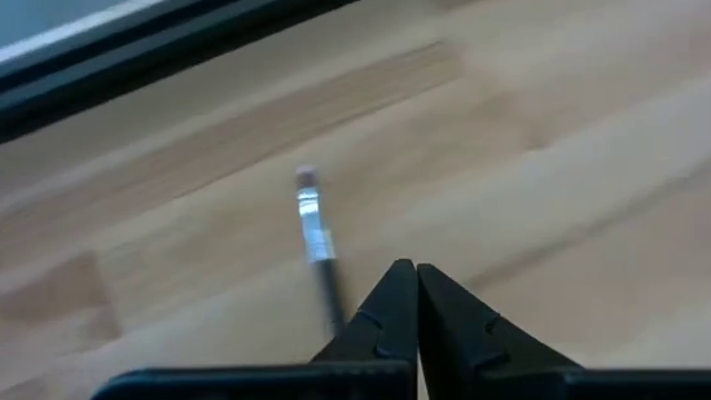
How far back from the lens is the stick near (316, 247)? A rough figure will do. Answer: 17 centimetres
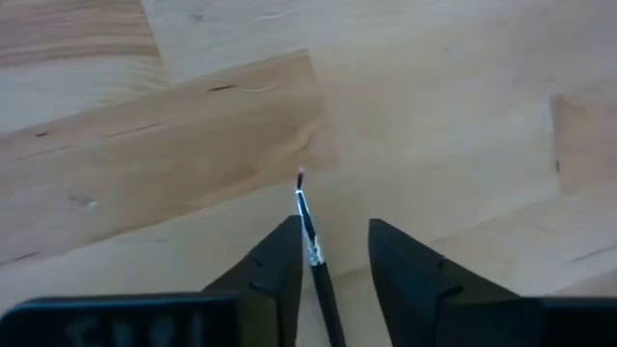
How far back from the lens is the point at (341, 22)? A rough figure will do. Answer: 11 centimetres
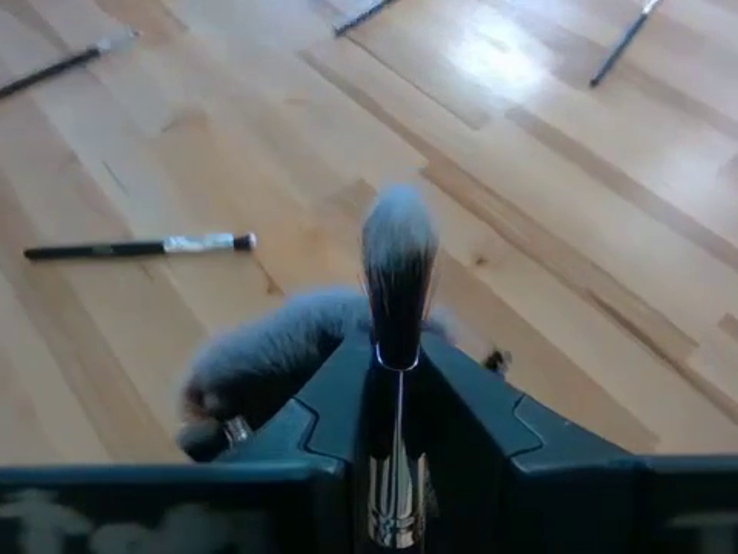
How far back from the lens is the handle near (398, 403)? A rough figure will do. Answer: 9 centimetres
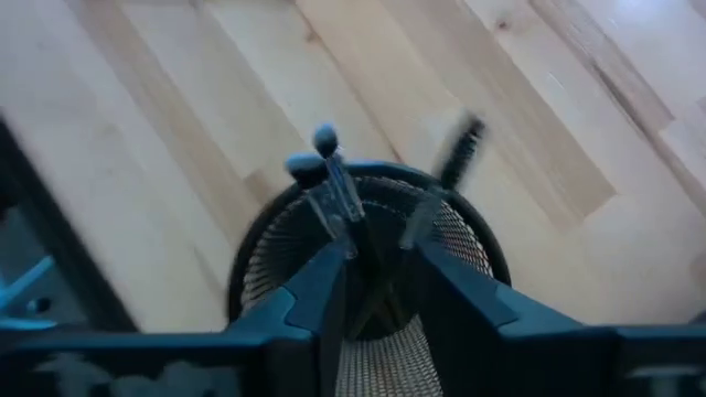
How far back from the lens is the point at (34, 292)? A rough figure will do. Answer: 21 centimetres
